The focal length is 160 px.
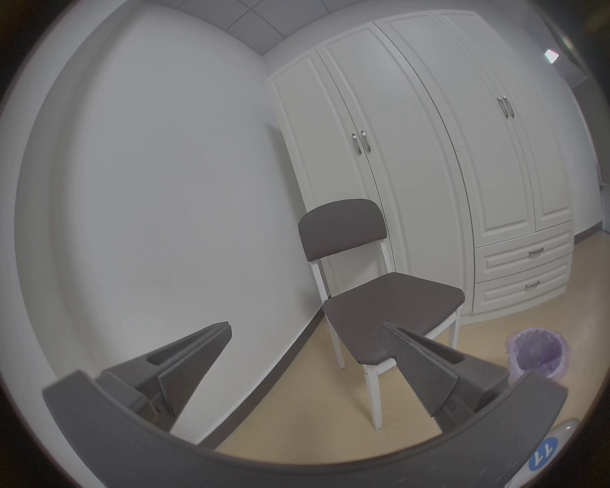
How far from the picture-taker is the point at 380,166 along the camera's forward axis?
67.4cm

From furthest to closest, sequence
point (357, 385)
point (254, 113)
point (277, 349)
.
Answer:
point (254, 113) > point (277, 349) > point (357, 385)

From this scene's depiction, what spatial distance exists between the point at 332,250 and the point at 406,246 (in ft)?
1.245

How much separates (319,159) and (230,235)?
0.590 m

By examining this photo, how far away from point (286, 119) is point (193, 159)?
1.879 feet

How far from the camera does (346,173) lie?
757 mm

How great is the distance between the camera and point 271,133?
46.30 inches

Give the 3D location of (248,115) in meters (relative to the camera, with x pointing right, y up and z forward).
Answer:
(-0.408, 0.943, 0.970)

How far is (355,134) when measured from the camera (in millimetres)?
683

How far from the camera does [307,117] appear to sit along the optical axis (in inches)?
30.02

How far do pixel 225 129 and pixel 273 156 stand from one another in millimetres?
423

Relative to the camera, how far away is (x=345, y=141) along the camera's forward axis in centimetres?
71.4

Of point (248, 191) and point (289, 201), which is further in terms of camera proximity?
point (289, 201)

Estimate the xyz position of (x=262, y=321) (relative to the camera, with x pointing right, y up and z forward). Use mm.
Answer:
(-213, -388, 768)

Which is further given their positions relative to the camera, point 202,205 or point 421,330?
point 202,205

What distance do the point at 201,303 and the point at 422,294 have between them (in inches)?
30.56

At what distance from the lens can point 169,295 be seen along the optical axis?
0.448 meters

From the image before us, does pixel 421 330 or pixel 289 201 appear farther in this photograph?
pixel 289 201

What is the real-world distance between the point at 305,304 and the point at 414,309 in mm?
807

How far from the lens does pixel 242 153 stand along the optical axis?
87.3 cm

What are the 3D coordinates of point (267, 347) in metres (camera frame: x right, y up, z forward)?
(-0.193, -0.524, 0.749)

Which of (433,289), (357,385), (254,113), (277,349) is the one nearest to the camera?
(433,289)

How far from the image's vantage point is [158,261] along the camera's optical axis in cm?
44.0
